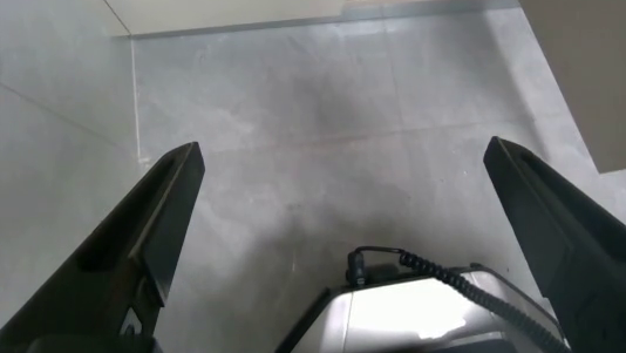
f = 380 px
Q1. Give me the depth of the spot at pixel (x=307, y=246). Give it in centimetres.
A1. Depth: 77.5 centimetres.

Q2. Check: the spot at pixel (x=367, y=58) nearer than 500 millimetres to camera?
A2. No.

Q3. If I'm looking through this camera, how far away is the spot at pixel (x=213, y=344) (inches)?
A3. Around 28.8 inches.

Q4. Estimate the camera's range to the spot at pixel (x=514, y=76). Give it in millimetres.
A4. Roughly 889 millimetres.

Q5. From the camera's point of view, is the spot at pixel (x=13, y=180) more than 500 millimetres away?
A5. No.

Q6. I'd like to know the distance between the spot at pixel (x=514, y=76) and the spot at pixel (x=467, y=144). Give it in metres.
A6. Approximately 0.213 metres.

